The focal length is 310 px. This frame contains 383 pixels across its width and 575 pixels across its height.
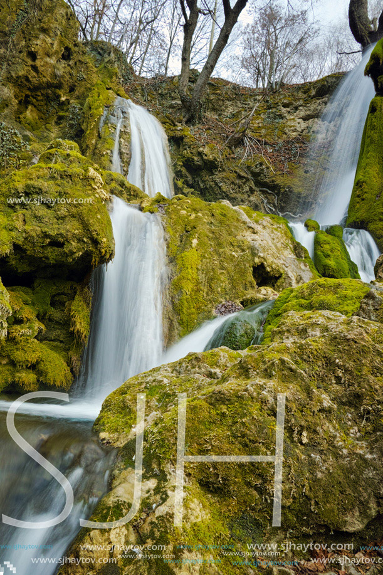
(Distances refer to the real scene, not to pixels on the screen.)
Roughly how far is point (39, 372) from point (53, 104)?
42.0 ft

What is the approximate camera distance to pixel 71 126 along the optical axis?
13227 mm

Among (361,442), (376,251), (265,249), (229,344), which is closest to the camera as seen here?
(361,442)

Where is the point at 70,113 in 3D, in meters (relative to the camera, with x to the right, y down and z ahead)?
(-5.20, -7.48, 13.29)

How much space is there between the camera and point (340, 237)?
11.1m

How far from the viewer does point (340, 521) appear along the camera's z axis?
1.68 meters

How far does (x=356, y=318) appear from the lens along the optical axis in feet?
8.39

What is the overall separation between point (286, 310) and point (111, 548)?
11.7 ft

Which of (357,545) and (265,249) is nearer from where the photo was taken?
(357,545)

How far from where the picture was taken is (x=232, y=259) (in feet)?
24.8

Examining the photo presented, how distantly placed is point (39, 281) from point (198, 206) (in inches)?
182

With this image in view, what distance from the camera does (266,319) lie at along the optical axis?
502 cm

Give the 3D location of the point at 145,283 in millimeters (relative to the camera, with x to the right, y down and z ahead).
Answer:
(-1006, -82, 6715)

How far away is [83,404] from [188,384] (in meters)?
2.45

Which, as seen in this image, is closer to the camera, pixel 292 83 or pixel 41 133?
pixel 41 133

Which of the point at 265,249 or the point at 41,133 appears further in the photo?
the point at 41,133

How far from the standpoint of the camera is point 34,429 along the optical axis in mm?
2957

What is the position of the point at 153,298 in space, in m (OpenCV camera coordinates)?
(-0.80, 0.23, 6.61)

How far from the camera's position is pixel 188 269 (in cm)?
697

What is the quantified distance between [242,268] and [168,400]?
5.23 metres

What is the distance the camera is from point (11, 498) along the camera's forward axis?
2416 mm

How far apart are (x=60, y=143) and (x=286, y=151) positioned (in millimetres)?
13372

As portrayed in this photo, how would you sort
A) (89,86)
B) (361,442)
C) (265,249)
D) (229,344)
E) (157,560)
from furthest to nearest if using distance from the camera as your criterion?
1. (89,86)
2. (265,249)
3. (229,344)
4. (361,442)
5. (157,560)
